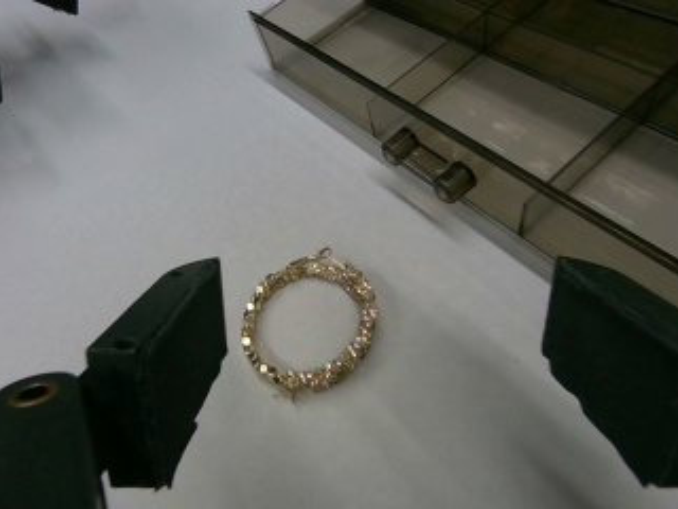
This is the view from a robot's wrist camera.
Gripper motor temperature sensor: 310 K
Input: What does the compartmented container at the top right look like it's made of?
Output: Tinted see-through plastic
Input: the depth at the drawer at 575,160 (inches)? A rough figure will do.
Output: Roughly 6 inches.
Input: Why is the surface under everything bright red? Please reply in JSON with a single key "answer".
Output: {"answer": "The surface isn't bright red; it is a plain whitish-grey."}
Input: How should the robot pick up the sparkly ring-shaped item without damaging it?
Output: Grip it gently and lift it slowly, since it looks delicate and could bend or snag.
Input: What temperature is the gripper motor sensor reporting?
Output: The gripper motor temperature sensor reads 310 K.
